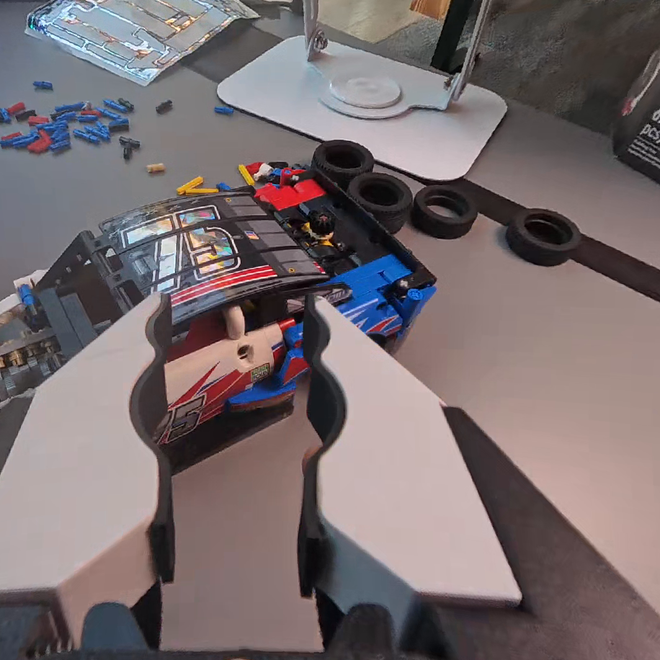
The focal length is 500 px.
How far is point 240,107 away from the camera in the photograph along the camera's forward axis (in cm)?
42.3

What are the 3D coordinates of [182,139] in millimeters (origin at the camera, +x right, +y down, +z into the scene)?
(-123, -151, 387)

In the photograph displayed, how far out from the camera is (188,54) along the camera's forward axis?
0.463 metres

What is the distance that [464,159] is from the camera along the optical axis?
1.379 ft

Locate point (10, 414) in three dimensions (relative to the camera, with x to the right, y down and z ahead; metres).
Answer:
(-0.058, 0.015, 0.080)

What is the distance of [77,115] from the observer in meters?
0.380

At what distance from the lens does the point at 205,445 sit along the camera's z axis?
22.7 cm

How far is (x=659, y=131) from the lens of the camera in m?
0.430

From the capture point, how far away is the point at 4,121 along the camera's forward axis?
36.4 centimetres

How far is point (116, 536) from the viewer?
0.063 metres

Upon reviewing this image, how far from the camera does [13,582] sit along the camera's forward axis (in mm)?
56
